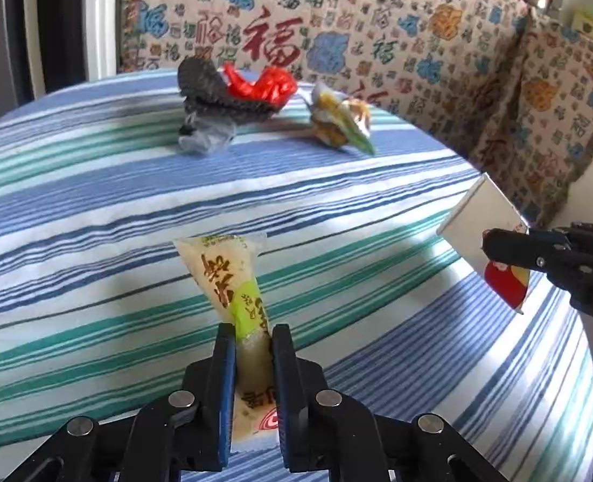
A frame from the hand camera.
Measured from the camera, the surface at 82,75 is 0.455 m away.
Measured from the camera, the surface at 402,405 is 0.150 m away.
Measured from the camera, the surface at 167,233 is 0.190 m away.
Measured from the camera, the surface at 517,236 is 0.155 m away.
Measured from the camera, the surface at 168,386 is 0.129 m away.
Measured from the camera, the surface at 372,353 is 0.169 m away.
